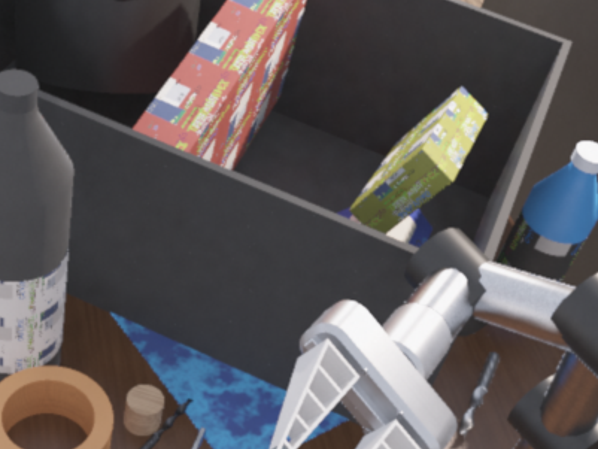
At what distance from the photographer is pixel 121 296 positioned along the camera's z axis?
958 mm

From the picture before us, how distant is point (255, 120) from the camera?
112.2 centimetres

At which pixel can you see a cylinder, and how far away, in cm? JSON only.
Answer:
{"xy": [143, 410], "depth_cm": 86.7}

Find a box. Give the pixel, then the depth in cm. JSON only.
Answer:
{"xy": [421, 163], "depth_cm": 88.9}

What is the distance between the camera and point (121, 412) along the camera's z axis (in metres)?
0.898

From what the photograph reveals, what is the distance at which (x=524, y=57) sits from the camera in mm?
1110

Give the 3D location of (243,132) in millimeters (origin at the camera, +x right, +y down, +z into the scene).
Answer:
(-59, -97, 1083)

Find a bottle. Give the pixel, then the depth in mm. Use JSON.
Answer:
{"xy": [11, 237], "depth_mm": 746}

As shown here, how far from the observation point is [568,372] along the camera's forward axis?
2.304 ft

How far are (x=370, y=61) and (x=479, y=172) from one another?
0.596 feet

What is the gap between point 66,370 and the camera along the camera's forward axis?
85.9cm

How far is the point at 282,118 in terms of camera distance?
1257mm

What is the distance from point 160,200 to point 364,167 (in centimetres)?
40.8

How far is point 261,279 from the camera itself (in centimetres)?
87.9

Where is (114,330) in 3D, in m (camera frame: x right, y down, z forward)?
(-0.177, 0.101, 0.965)
